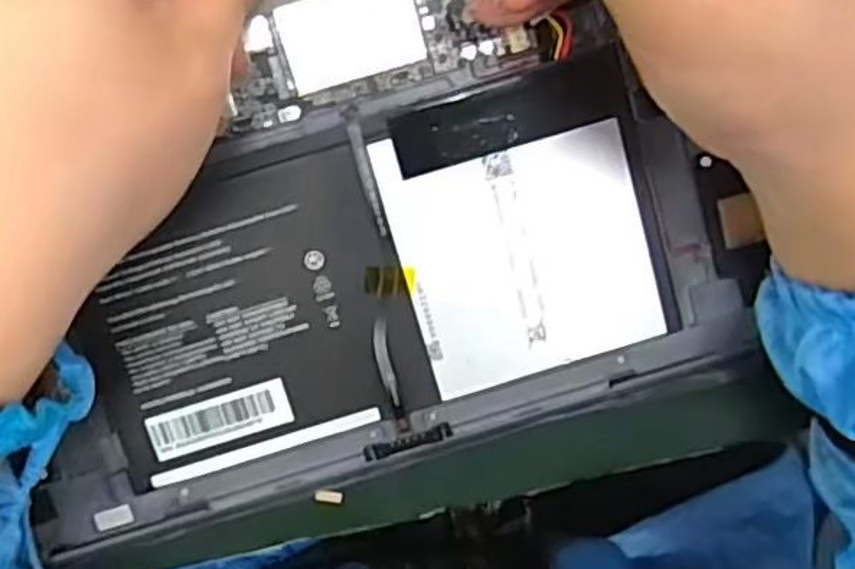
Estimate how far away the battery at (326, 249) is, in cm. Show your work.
Edges: (73, 341), (635, 174)
Actual size ≈ 17.6 cm
Size in the image = √((635 - 73)² + (341 - 174)²) = 586 px
Focal length ≈ 820 px
Distance from the camera = focal length × actual size / size in the image = 820 × 17.6 / 586 = 24.6 cm
